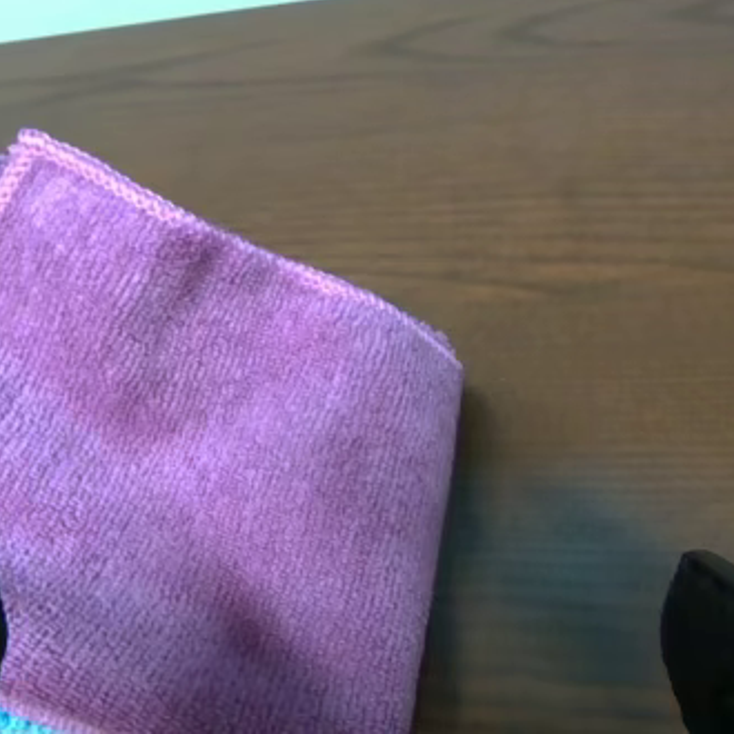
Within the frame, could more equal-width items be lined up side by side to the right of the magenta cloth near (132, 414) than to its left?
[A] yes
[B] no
[A] yes
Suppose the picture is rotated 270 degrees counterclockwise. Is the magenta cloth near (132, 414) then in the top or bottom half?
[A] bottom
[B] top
[B] top
